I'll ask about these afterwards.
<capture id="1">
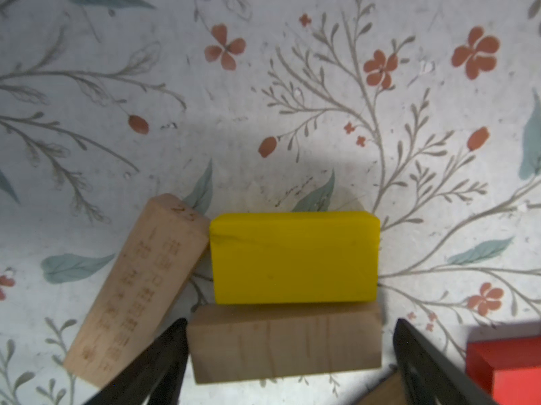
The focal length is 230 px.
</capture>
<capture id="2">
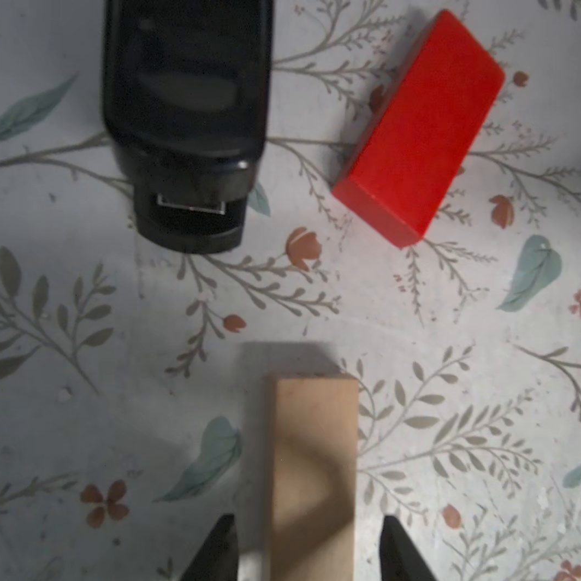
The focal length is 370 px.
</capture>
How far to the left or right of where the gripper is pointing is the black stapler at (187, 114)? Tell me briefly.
20 mm to the left, approximately.

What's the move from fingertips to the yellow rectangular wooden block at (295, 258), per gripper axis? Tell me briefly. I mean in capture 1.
1 mm to the right, 35 mm up and 1 mm forward.

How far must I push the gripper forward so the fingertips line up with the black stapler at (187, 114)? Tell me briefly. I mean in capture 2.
I'd say 8 mm.

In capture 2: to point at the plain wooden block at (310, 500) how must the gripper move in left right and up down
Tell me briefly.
Shift it 1 mm to the right and 3 mm up.

